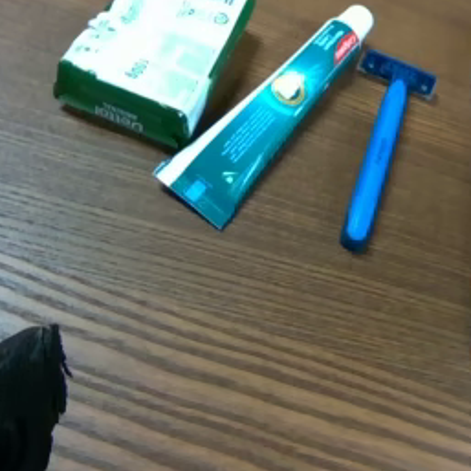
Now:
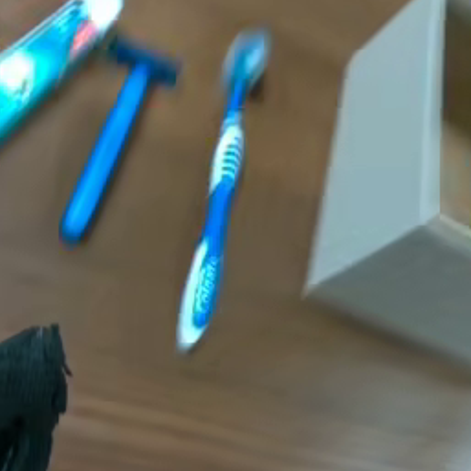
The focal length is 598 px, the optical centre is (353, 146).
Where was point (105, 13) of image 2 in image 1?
[360, 27]
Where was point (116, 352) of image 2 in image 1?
[410, 370]
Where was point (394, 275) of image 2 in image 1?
out of view
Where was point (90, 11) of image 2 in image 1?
[347, 26]
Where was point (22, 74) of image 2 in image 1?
[294, 90]
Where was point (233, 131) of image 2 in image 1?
out of view
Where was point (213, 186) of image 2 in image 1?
out of view
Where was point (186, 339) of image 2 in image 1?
out of view
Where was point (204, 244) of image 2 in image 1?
out of view
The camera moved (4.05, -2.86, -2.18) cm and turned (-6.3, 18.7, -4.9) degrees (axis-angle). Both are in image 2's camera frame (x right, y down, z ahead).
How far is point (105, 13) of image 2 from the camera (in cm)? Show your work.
Same point in image 1: (360, 27)
Lens distortion: small
Without the rotation = (360, 27) rotated by (6.3, -18.7, 4.9) degrees = (170, -59)
Parallax in y = -59 - 13 = -72 px
Pixels from centre = -59 - 146 = -205 px
Depth = (focal length * move down - pixels from centre * move ahead) / parallax = (598 * (-2.86) - (-205) * (-2.18)) / (-72) = (-1710.28 - 446.9) / (-72) = -2157.18 / (-72) = 30.0 cm
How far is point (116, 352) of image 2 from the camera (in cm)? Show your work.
Same point in image 1: (410, 370)
Lens distortion: small
Without the rotation = (410, 370) rotated by (6.3, -18.7, 4.9) degrees = (197, 298)
Parallax in x = 197 - 116 = 81 px
Pixels from centre = 197 - 353 = -156 px
Depth = (focal length * move right - pixels from centre * move ahead) / parallax = (598 * 4.05 - (-156) * (-2.18)) / 81 = (2421.9 - 340.08) / 81 = 2081.82 / 81 = 25.7 cm
